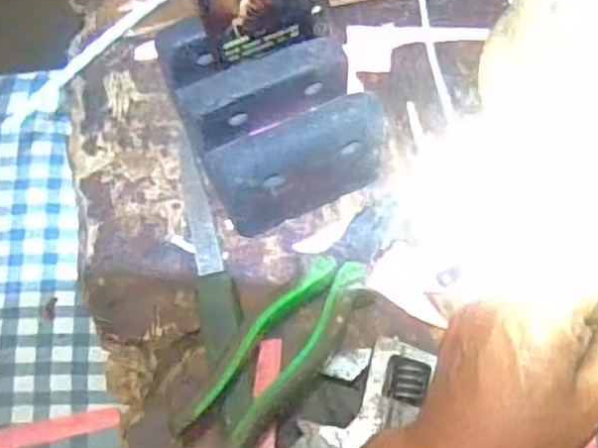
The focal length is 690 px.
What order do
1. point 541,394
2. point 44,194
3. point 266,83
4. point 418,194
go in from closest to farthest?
point 541,394 < point 266,83 < point 418,194 < point 44,194

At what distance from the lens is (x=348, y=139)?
401 millimetres

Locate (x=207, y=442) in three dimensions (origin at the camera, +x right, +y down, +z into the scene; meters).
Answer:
(-0.050, 0.121, 0.396)

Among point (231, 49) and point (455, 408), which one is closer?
point (455, 408)

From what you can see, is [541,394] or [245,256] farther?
[245,256]

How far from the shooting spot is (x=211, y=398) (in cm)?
37.7

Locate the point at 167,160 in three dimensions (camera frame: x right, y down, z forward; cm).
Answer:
(-8.8, -4.4, 47.2)

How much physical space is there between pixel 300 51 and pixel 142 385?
220 millimetres

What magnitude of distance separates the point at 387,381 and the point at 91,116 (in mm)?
269

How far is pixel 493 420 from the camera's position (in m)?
0.315

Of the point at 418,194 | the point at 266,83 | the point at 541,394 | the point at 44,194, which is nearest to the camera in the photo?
the point at 541,394

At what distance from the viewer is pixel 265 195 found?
40.9cm

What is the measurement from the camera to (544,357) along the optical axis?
31.1 cm

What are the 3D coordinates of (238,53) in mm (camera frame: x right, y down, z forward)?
(-36, -104, 419)

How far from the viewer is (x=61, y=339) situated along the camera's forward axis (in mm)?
624

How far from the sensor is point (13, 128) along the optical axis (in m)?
0.695

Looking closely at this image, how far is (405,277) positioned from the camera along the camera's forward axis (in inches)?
16.95

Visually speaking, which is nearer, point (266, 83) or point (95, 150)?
point (266, 83)

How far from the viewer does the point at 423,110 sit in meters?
0.480

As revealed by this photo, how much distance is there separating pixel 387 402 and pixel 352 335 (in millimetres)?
48

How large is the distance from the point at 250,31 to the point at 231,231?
0.125 meters

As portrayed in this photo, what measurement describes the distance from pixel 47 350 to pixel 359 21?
15.18 inches
